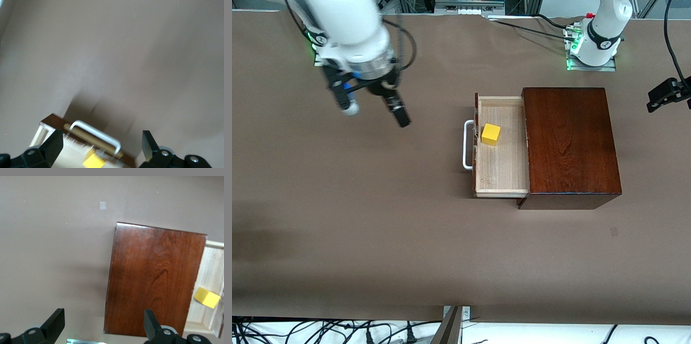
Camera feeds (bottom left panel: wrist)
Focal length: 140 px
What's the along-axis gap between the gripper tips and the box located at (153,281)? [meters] 0.233
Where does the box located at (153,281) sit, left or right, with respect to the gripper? right
